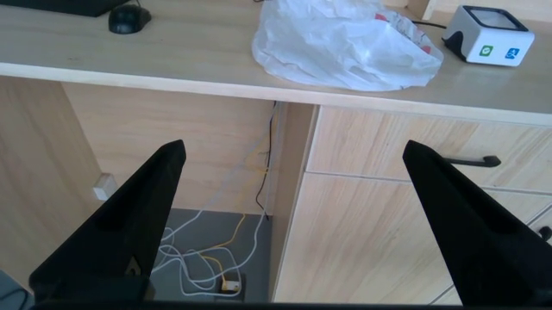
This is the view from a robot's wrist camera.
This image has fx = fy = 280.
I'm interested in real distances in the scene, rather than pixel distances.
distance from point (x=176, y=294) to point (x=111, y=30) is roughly 98.4 cm
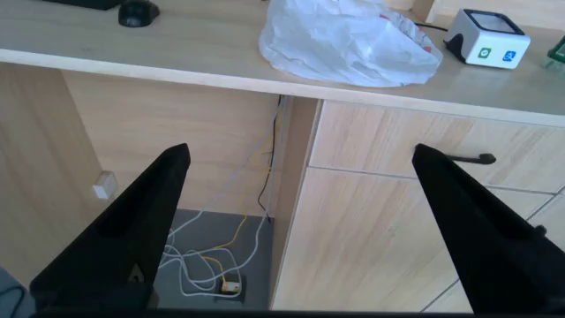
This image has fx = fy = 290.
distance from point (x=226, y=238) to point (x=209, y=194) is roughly 20.7 cm
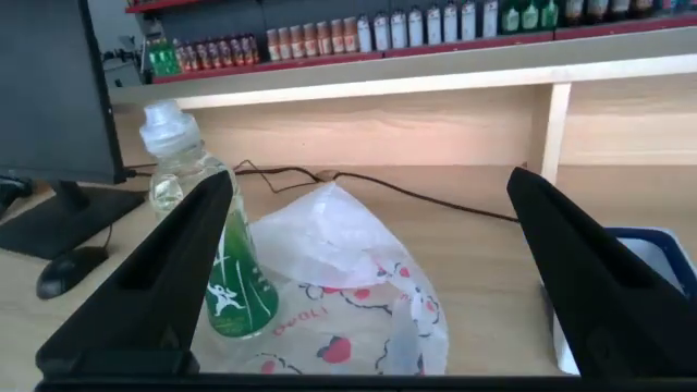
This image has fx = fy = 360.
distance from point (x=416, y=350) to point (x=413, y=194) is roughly 26.3 cm
